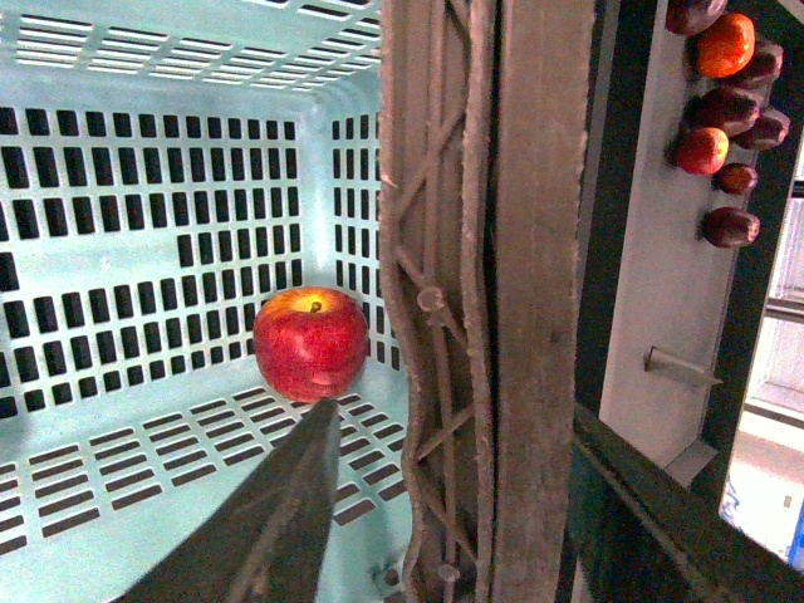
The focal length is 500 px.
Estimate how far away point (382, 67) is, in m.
0.071
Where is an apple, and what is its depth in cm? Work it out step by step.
Location: (310, 343)
Edge pixels: (254, 345), (367, 345)
Size in pixels = 367 - 254 = 113 px
Physical size ~ 7.7 cm
Depth = focal length * physical size / size in pixels = 500 * 7.7 / 113 = 34.1 cm
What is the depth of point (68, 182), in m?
0.278
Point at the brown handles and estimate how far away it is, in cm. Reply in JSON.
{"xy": [533, 251], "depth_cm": 7.0}
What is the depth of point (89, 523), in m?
0.246
